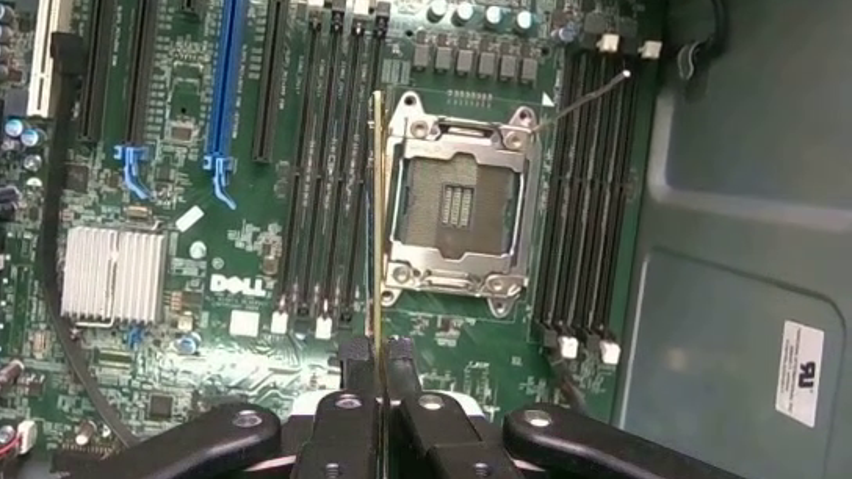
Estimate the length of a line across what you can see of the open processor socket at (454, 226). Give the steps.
True size ≈ 8.3 cm
Opposite edges: (448, 293), (466, 120)
Apparent size = √((466 - 448)² + (293 - 120)²) = 174 px
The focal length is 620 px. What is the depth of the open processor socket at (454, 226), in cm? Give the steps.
Depth = focal length · true size / apparent size = 620 · 8.3 / 174 = 29.6 cm
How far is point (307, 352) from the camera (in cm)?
30.0
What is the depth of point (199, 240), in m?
0.297
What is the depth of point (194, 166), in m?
0.296
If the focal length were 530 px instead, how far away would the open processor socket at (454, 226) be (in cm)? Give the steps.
Depth = focal length · true size / apparent size = 530 · 8.3 / 174 = 25.3 cm
